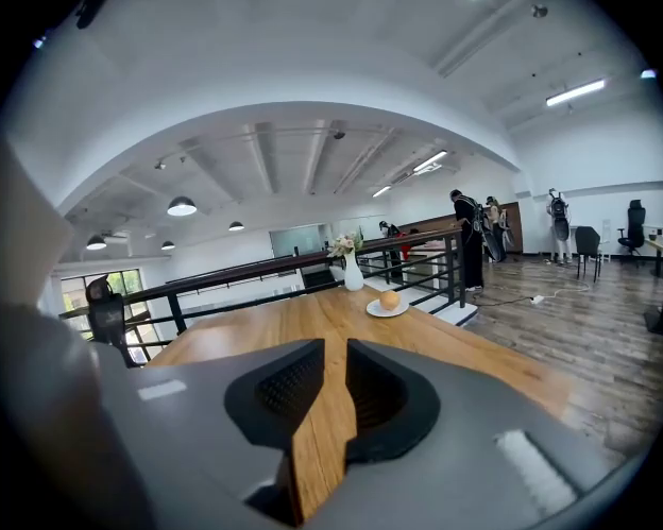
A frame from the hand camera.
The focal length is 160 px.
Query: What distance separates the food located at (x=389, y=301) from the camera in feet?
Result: Close to 1.8 ft.
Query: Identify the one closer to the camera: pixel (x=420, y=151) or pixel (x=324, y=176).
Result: It looks like pixel (x=420, y=151) is nearer.
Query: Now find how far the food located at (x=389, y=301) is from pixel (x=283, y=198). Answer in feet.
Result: It comes to 23.6 ft.
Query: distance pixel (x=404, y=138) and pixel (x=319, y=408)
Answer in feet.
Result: About 16.5 ft apart.
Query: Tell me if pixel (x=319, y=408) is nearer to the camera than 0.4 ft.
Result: No.
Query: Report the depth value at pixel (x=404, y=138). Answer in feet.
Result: Roughly 10.8 ft from the viewpoint.
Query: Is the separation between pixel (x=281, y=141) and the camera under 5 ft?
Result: No.
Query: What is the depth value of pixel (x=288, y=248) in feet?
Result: About 24.0 ft.
